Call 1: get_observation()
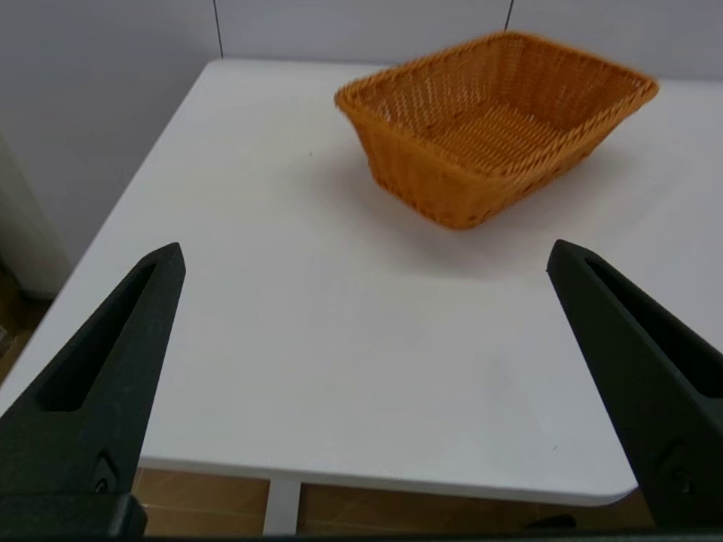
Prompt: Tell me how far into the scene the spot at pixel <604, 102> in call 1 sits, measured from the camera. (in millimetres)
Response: 531 millimeters

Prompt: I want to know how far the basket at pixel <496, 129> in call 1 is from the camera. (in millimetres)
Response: 581 millimeters

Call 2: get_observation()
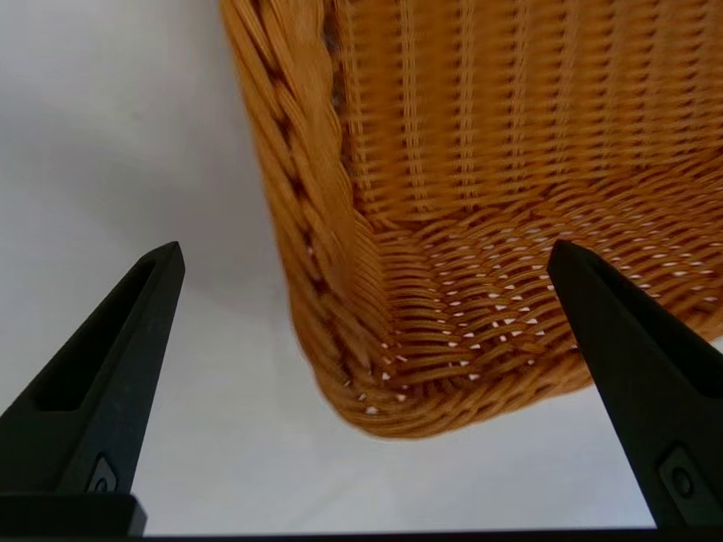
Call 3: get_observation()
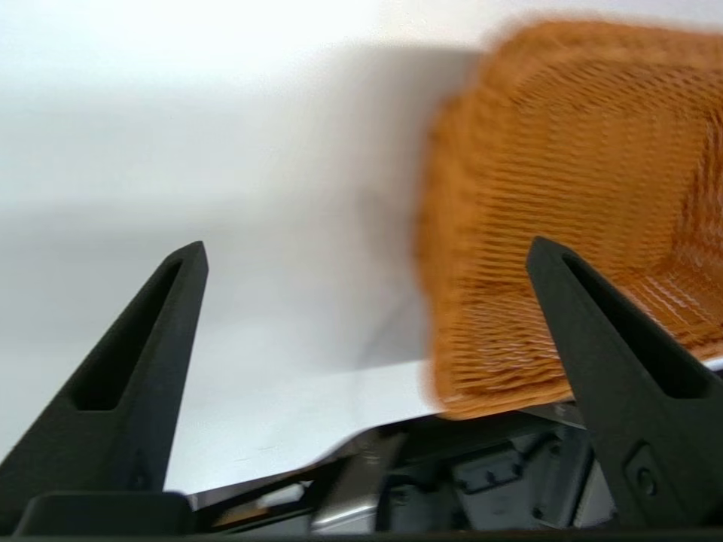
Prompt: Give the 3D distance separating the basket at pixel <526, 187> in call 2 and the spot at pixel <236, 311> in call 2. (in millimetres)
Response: 141 millimeters

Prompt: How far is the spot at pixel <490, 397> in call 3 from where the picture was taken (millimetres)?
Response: 269 millimeters

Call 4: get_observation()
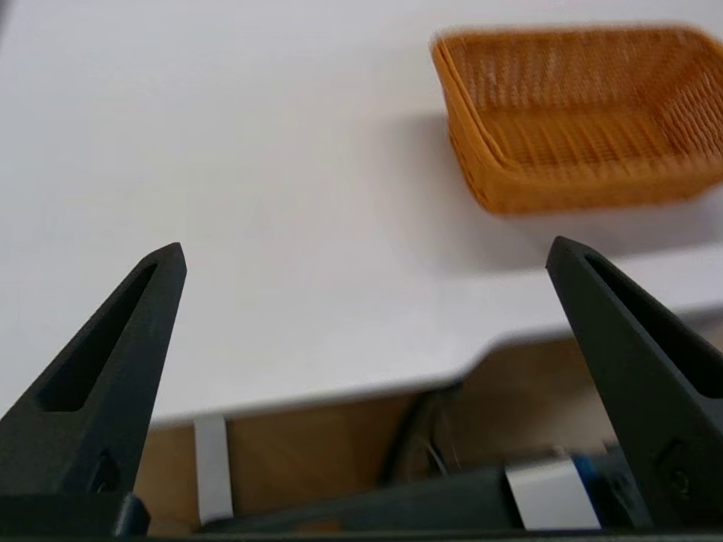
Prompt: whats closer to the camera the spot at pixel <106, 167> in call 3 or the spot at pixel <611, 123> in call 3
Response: The spot at pixel <106, 167> in call 3

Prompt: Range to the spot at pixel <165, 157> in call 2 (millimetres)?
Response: 183 millimeters

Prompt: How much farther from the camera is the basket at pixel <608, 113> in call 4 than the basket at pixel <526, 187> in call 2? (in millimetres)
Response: 309 millimeters

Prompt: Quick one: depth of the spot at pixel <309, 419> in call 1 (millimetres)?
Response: 311 millimeters

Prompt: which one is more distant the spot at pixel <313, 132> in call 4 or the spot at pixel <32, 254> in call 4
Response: The spot at pixel <313, 132> in call 4

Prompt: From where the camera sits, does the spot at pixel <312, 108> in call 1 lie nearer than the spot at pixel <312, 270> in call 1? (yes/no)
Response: No

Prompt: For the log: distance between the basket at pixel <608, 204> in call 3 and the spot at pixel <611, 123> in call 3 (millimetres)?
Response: 57 millimeters

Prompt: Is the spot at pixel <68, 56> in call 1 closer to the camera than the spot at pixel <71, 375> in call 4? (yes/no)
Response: No

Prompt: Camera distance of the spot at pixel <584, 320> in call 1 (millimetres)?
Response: 111 millimeters

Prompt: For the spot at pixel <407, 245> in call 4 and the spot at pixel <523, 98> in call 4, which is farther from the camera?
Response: The spot at pixel <523, 98> in call 4

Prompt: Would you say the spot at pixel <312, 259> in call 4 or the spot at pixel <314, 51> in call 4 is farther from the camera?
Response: The spot at pixel <314, 51> in call 4

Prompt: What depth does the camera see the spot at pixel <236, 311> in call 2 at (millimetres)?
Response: 211 millimeters

